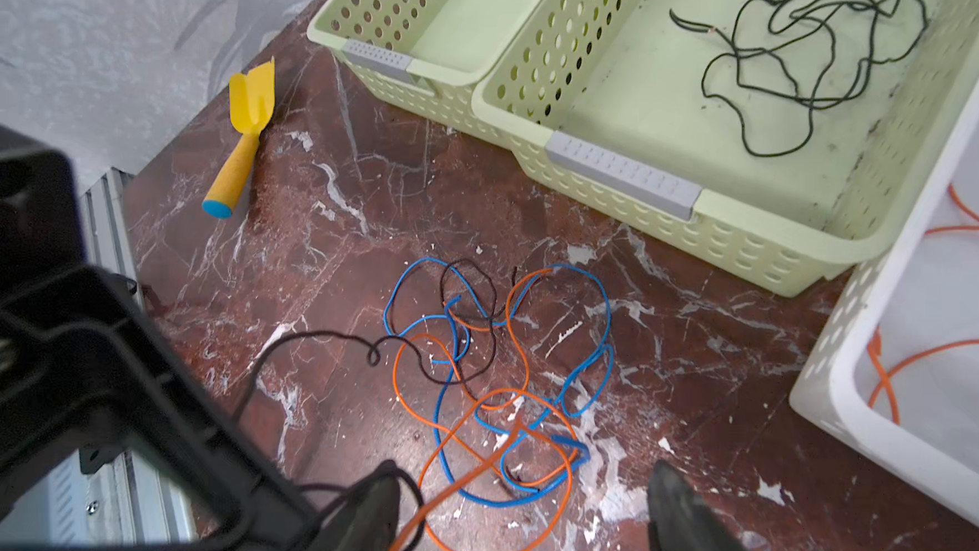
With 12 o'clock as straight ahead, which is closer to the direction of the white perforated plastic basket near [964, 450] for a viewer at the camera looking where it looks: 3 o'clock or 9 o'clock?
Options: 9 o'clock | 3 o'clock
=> 3 o'clock
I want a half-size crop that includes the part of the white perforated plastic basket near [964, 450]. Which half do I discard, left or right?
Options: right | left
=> left
